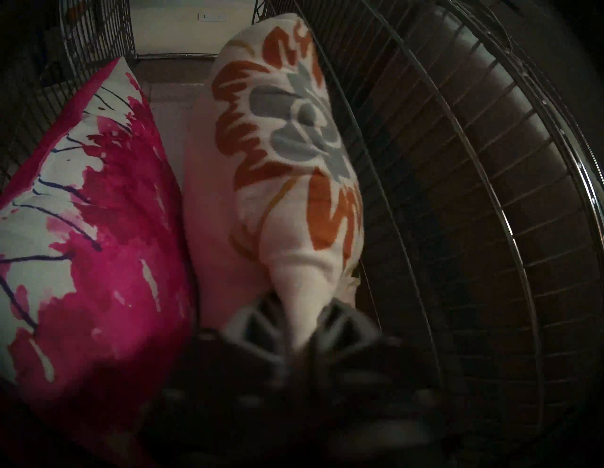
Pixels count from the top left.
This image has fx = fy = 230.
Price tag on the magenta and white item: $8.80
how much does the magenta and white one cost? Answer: The magenta and white item costs $8.80.
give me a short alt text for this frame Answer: A gripper closing on a patterned cushion inside a wire basket, seen from the wrist camera.
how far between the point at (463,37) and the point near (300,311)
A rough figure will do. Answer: 0.20 metres
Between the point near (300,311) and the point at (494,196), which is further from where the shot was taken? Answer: The point at (494,196)
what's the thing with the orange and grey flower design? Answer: It's a pale cushion or pillow with a floral print.
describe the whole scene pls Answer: Two cushions stand side by side in a metal wire basket or cart, one splashed with magenta and the other pale with a flower on it. The dark gripper jaws at the bottom are at the near edge of the pale one. The lighting is dim and the lens bends the wires at the sides.
